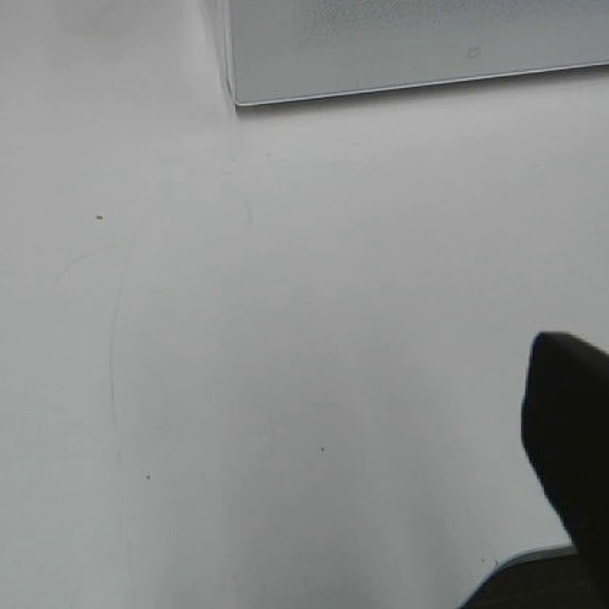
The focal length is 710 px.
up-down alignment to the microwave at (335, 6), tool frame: up 1.8 inches
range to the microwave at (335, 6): 17.8 inches
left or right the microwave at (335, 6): right
